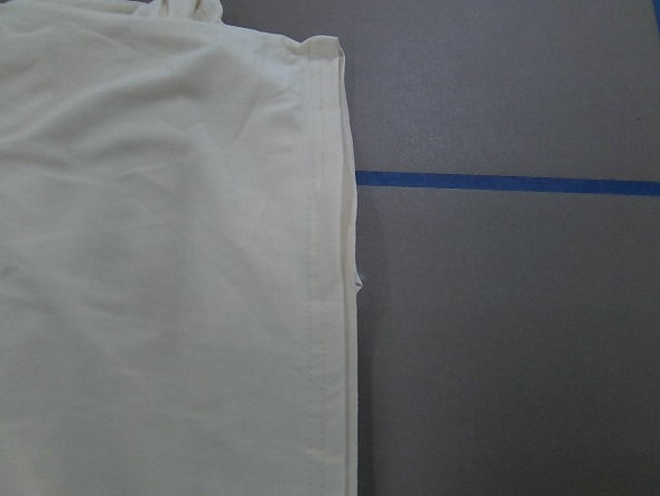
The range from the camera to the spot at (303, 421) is 27.2 cm.
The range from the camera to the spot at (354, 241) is 30.0 cm.
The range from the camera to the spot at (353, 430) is 27.3 cm.
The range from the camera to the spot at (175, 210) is 30.6 cm.
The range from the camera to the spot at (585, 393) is 28.7 cm.
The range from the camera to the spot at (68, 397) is 25.8 cm.
